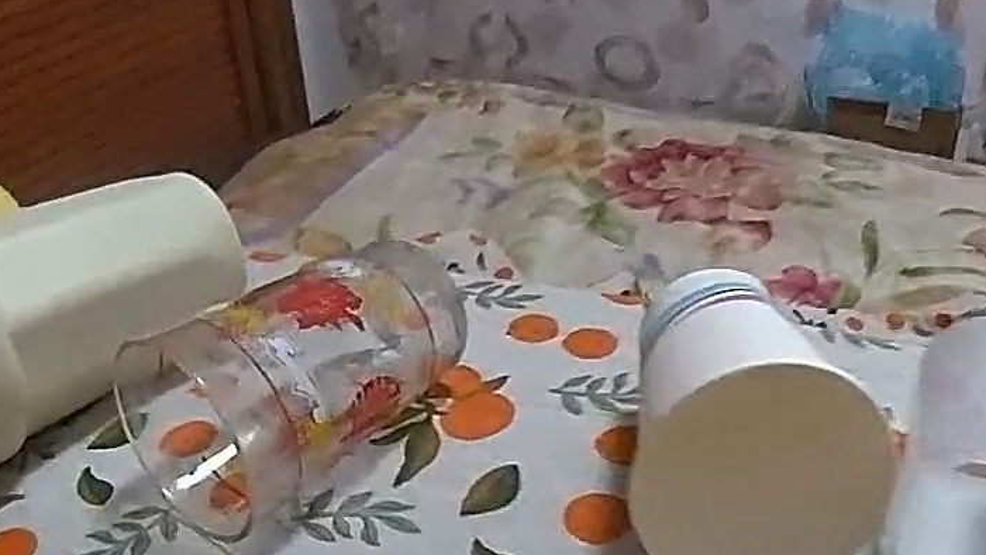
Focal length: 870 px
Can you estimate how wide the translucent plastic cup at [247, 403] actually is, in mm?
57 millimetres.
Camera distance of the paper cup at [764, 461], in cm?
19.3 centimetres.
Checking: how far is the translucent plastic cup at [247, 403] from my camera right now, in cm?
22.9 centimetres.
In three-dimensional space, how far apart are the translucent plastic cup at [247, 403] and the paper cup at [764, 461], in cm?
13.2 centimetres.
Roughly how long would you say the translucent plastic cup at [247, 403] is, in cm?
12.1 centimetres.
